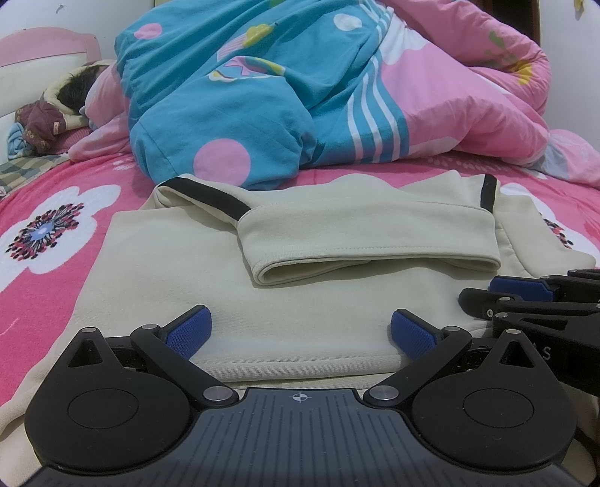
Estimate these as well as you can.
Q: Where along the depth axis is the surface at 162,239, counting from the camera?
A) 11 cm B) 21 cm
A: B
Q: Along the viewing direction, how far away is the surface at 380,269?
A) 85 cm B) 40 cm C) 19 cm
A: C
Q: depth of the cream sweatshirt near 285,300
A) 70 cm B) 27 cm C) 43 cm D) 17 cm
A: D
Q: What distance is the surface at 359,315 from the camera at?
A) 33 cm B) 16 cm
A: B
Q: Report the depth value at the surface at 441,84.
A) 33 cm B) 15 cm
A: A
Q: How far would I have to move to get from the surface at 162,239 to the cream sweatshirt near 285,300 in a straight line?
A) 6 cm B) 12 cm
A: B
